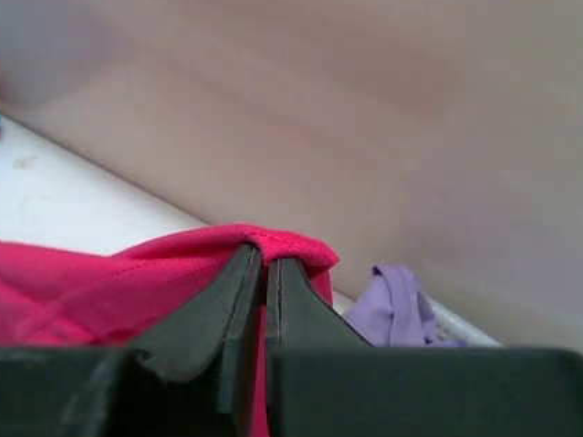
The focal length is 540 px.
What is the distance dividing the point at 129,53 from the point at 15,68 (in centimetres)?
20.8

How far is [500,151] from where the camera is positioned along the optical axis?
1.488 feet

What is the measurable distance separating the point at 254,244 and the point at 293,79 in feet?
1.23

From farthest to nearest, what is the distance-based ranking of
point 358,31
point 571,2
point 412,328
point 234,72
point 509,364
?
point 412,328, point 234,72, point 358,31, point 571,2, point 509,364

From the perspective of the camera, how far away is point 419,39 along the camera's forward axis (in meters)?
0.41

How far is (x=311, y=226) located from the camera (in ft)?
2.09

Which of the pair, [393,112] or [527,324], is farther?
[527,324]

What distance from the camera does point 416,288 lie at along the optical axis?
610mm

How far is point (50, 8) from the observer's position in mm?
562

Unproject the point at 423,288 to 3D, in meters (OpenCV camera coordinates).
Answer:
(0.153, 0.081, 0.630)

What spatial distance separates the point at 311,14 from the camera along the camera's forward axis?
436mm

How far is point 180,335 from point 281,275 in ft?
0.13

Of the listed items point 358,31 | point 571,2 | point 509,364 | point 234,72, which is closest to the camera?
point 509,364

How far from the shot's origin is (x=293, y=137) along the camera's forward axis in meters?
0.55

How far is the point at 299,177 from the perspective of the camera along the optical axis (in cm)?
58.5

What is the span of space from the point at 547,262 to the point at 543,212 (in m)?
0.07

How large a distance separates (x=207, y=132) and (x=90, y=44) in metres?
0.16

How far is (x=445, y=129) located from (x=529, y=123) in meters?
0.07

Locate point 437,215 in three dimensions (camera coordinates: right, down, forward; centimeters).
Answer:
(14.5, -0.4, 53.9)

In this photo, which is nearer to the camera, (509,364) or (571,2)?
(509,364)

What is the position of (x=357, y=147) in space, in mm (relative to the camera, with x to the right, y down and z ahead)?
(63, -68, 518)

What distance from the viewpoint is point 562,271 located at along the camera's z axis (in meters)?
0.52

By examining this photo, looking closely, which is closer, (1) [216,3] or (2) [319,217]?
(1) [216,3]
